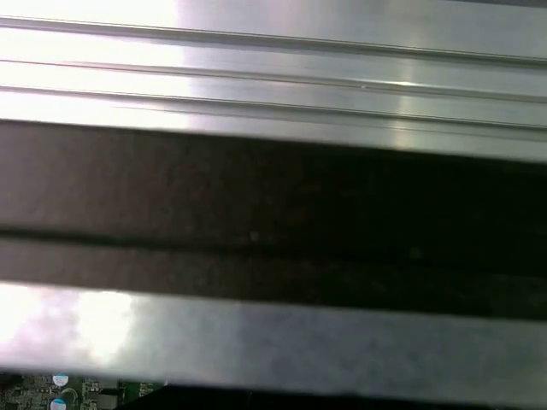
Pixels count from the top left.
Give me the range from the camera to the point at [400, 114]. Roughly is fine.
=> 0.19 meters
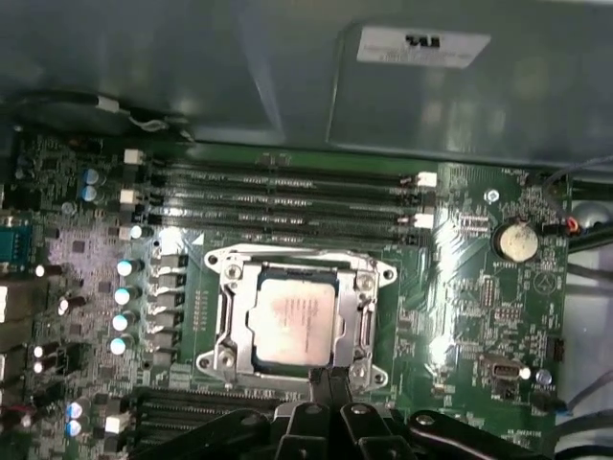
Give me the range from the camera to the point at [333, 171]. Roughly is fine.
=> 0.21 meters
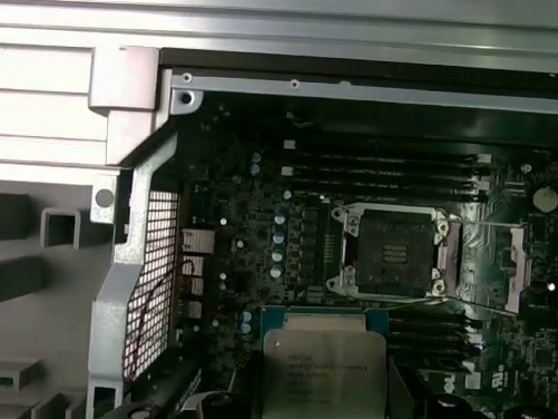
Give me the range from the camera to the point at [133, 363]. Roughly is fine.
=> 0.23 meters
